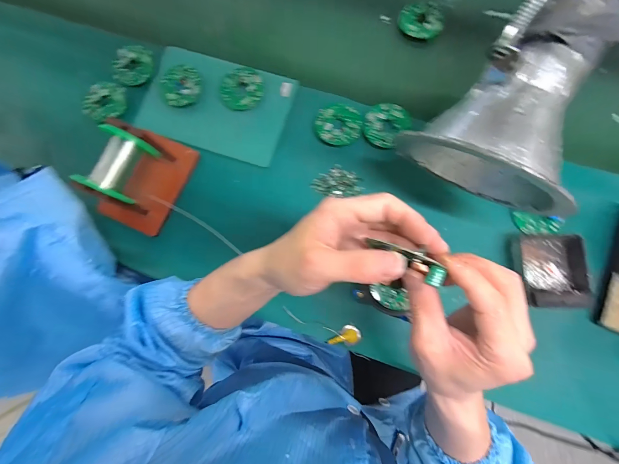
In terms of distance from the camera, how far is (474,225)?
0.389 meters

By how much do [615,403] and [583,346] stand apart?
0.074 meters

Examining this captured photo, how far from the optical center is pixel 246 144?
41.4cm

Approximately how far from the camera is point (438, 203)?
403 millimetres

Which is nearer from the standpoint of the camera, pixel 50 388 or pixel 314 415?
pixel 50 388

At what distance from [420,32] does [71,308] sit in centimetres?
61.9

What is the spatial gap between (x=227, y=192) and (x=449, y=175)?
306 mm

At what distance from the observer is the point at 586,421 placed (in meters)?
0.360

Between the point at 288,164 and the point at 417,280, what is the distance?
0.934 ft

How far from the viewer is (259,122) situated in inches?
16.57

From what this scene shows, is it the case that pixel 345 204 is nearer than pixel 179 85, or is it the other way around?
pixel 345 204

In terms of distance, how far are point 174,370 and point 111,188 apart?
226mm

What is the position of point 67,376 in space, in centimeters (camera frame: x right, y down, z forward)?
(-23.5, 14.0, 27.4)

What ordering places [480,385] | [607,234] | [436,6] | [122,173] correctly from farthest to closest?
1. [436,6]
2. [607,234]
3. [122,173]
4. [480,385]

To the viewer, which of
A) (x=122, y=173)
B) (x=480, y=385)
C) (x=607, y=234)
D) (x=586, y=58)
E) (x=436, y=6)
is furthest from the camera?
(x=436, y=6)

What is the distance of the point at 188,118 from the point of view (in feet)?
1.357

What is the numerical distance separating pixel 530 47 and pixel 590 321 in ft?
1.126

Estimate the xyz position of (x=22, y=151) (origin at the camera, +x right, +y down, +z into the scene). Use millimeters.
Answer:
(-462, -130, 453)

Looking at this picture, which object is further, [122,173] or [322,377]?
[322,377]

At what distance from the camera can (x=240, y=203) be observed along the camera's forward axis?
41.7 cm

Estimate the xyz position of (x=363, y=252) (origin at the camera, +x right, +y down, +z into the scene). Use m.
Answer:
(0.034, 0.013, 0.179)

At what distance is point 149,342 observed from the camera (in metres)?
0.264

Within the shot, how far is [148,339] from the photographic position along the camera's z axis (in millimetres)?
263
